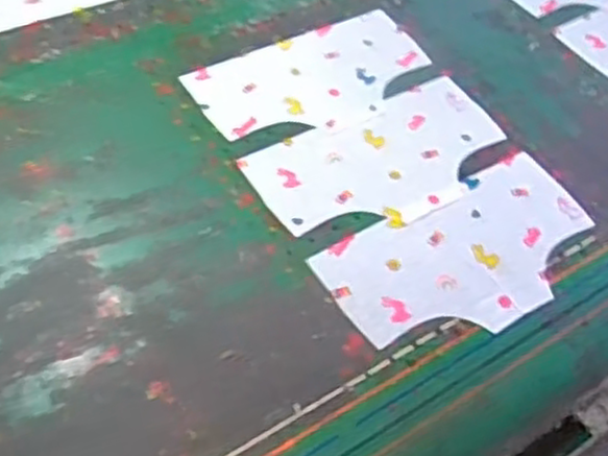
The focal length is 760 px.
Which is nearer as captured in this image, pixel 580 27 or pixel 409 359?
pixel 409 359

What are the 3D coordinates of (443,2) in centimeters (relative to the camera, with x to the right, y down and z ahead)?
(19.4, -31.4, 105.1)

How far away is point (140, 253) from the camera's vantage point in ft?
2.434

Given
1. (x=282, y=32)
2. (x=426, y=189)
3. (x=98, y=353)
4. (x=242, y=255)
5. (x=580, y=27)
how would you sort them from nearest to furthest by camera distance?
(x=98, y=353) → (x=242, y=255) → (x=426, y=189) → (x=282, y=32) → (x=580, y=27)

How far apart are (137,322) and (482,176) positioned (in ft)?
1.388

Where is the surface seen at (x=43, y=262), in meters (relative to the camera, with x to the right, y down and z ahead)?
(-0.254, 0.034, 0.724)

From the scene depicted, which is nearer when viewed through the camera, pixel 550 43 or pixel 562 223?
pixel 562 223

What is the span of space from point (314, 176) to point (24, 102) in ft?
1.110

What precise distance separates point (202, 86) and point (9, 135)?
229 mm

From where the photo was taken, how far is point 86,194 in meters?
0.775

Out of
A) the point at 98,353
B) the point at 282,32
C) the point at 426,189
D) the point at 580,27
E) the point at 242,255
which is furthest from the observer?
the point at 580,27

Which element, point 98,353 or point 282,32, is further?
point 282,32

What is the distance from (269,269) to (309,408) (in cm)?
14.1

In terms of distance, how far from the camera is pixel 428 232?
0.816 meters

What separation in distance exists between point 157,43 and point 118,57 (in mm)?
55

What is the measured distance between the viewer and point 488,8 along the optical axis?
3.466 feet

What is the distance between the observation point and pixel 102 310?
0.700 meters

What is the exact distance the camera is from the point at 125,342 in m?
0.684

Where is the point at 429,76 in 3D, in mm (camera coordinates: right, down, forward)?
(159, -194, 971)

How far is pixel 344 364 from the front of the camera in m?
0.712

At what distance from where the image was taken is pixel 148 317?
0.701m

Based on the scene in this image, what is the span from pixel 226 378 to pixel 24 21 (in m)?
0.542

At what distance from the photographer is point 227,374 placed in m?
0.681
